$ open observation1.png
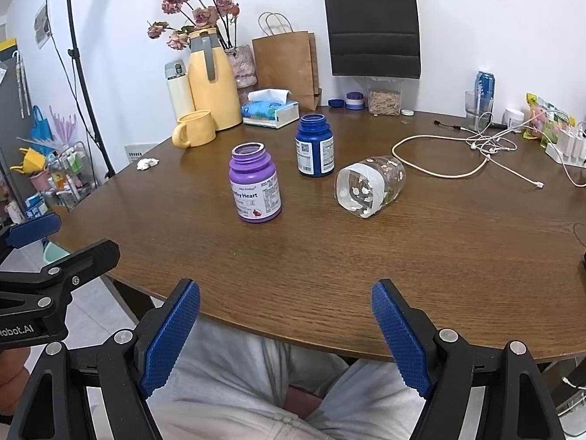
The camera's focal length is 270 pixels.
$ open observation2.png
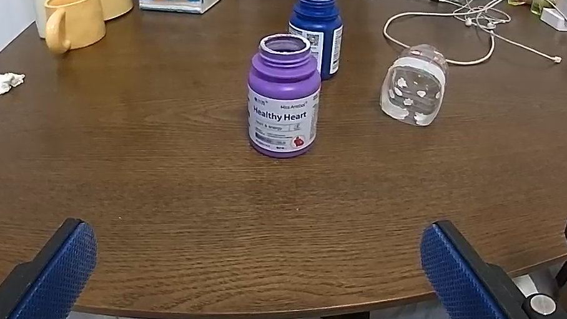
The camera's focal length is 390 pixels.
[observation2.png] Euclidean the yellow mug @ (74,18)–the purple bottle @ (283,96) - 15.5 inches
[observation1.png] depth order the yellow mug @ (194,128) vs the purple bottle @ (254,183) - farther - the yellow mug
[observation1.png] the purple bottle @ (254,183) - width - 2.5 inches
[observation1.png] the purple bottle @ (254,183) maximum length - 4.3 inches
